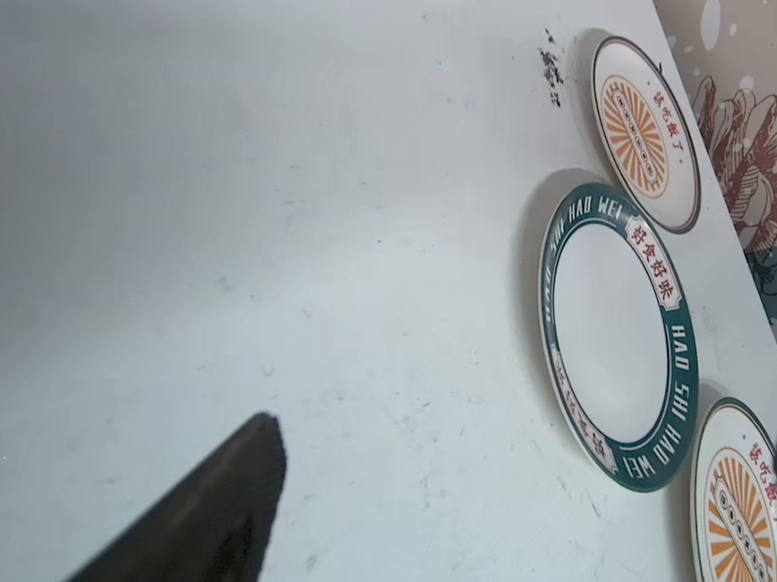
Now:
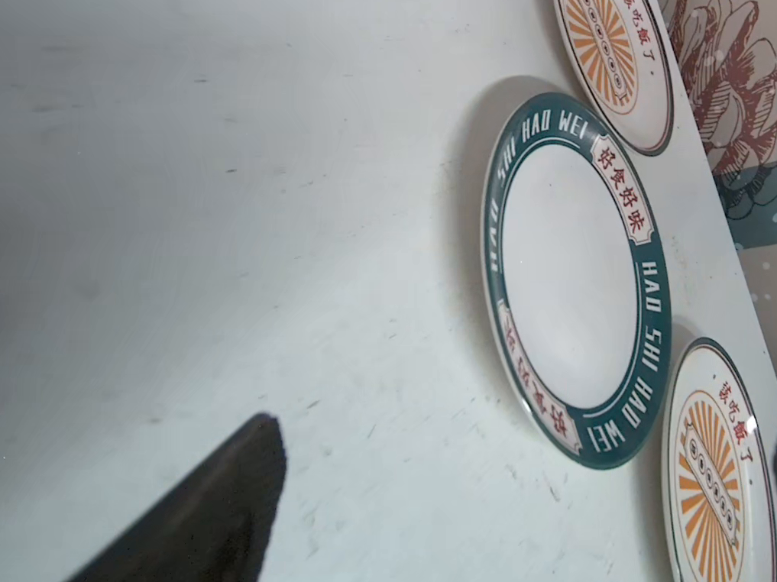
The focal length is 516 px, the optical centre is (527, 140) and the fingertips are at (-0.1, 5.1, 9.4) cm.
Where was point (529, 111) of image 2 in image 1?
[574, 197]
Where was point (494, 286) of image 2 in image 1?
[548, 333]
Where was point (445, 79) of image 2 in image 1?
[510, 173]
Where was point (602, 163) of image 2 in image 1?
[635, 239]
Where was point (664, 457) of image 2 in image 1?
[692, 497]
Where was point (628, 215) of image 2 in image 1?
[658, 284]
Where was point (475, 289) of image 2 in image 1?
[534, 334]
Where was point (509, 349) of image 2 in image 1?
[560, 383]
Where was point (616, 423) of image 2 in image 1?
[647, 458]
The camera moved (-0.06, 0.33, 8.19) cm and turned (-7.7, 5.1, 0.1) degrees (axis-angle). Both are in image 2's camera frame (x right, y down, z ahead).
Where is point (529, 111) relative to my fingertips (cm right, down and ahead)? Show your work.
Same point in image 1: (574, 197)
Lens distortion: small, but non-square pixels can throw off triangulation
Depth by eye ≈ 26.9 cm
Right of the camera = (x - centre x) * depth / focal length = (529 - 527) * 26.9 / 516 = 0.1 cm
Down from the camera = (y - centre y) * depth / focal length = (111 - 140) * 26.9 / 516 = -1.5 cm
Offset = (right, down, depth) - fingertips = (0.1, -1.5, 26.9) - (-0.1, 5.1, 9.4) = (0.2, -6.6, 17.5) cm
Between the fingers? no
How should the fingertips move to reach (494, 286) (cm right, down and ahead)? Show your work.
Same point in image 1: (548, 333)
Lens distortion: small, but non-square pixels can throw off triangulation
Depth by eye ≈ 21.3 cm
Right of the camera ≈ -1.4 cm
Down from the camera ≈ 5.7 cm
Offset = (right, down, depth) - fingertips = (-1.4, 5.7, 21.3) - (-0.1, 5.1, 9.4) = (-1.3, 0.6, 11.9) cm
Between the fingers? no
